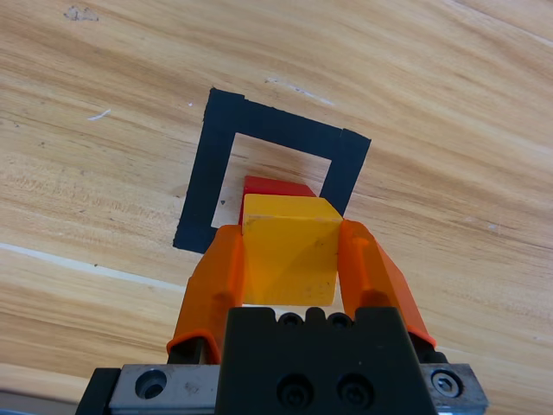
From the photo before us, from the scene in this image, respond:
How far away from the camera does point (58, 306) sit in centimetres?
22.9

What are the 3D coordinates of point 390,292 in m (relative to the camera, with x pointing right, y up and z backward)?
(0.034, -0.023, -0.100)

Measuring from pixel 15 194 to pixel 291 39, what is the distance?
0.628 feet

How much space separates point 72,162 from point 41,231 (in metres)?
0.050

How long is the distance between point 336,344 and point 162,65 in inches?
7.18

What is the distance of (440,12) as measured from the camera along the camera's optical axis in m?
0.195

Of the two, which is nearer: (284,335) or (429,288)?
(284,335)

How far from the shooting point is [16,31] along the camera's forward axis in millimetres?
183

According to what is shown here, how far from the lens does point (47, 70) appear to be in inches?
7.43

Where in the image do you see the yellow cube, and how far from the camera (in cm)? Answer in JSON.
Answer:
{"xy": [289, 248], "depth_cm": 13.9}

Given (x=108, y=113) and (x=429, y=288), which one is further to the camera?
(x=429, y=288)

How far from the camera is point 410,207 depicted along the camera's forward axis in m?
0.227

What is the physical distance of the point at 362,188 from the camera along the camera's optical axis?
0.221 meters

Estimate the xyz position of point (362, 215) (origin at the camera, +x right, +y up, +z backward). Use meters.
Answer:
(0.057, -0.001, -0.226)

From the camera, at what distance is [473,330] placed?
25.9 cm

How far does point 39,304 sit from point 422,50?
0.296 meters

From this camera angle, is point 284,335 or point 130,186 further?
point 130,186

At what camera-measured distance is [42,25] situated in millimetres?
183
